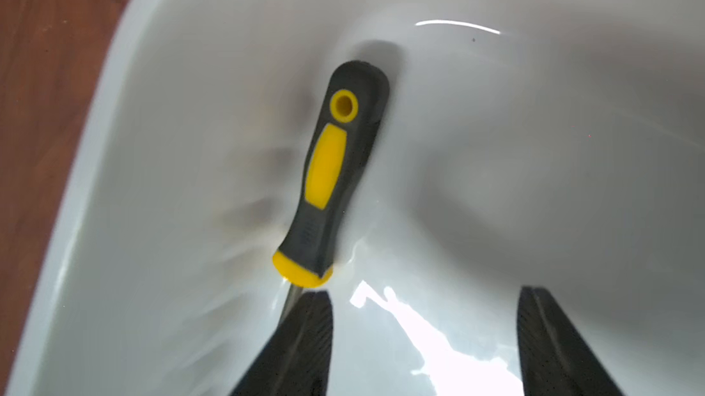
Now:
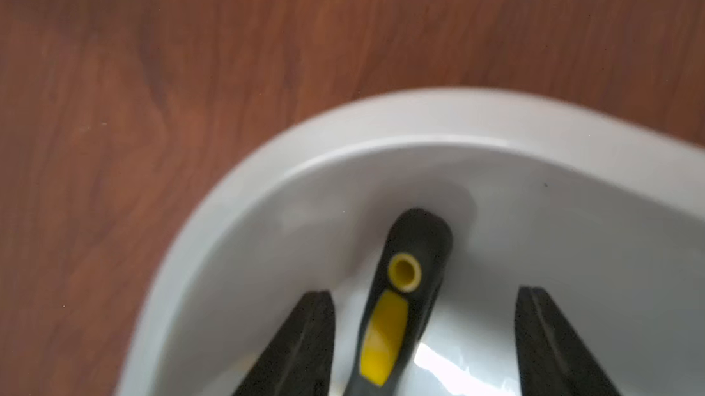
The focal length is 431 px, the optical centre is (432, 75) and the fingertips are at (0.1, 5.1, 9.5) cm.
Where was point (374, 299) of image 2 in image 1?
[317, 135]
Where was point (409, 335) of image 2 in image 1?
[348, 165]
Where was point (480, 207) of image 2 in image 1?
[413, 60]
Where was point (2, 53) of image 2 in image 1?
out of view
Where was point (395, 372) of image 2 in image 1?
[335, 197]
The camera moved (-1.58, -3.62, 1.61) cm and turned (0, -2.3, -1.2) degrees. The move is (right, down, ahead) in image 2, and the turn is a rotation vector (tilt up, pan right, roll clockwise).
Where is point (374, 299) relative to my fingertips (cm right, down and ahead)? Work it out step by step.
In image 1: (317, 135)
Lens distortion: small
With the camera's turn undone = (317, 135) rotated by (0, 2.3, 1.2) degrees = (334, 132)
Disparity in y = 132 − 299 = -167 px
Pixels from centre = 132 − 75 = 57 px
Depth = (focal length × move down − pixels from centre × move ahead) / disparity = (431 × (-3.62) − 57 × 1.61) / (-167) = (-1560.22 − 91.77) / (-167) = -1651.99 / (-167) = 9.9 cm
Right of the camera ≈ -1.3 cm
Down from the camera ≈ 4.8 cm
From the fingertips = (right, down, depth) − fingertips = (-1.3, 4.8, 9.9) − (0.1, 5.1, 9.5) = (-1.4, -0.3, 0.4) cm
Between the fingers? yes
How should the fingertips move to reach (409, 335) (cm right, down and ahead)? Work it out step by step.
In image 1: (348, 165)
Lens distortion: small
With the camera's turn undone = (348, 165) rotated by (0, 2.3, 1.2) degrees = (364, 163)
Disparity in y = 163 − 335 = -172 px
Pixels from centre = 163 − 75 = 88 px
Depth = (focal length × move down − pixels from centre × move ahead) / disparity = (431 × (-3.62) − 88 × 1.61) / (-172) = (-1560.22 − 141.68) / (-172) = -1701.9 / (-172) = 9.9 cm
Right of the camera ≈ -0.5 cm
Down from the camera ≈ 5.6 cm
From the fingertips = (right, down, depth) − fingertips = (-0.5, 5.6, 9.9) − (0.1, 5.1, 9.5) = (-0.6, 0.5, 0.4) cm
Between the fingers? yes
